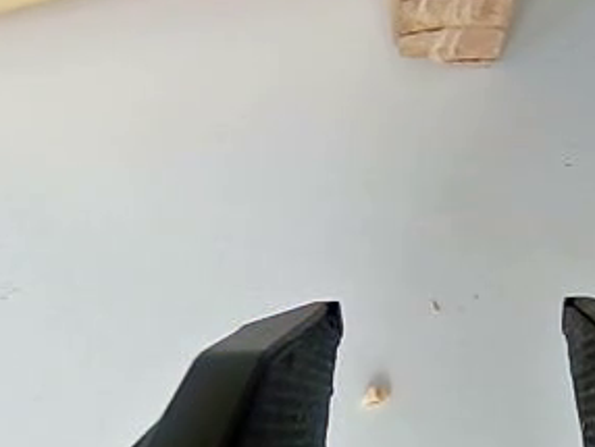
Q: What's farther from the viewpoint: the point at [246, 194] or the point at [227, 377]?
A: The point at [246, 194]
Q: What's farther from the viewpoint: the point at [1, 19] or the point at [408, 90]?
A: The point at [1, 19]
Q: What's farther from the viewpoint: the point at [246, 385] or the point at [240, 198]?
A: The point at [240, 198]
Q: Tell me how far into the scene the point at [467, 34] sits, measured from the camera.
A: 5.5 inches
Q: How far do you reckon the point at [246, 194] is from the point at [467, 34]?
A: 2.4 inches
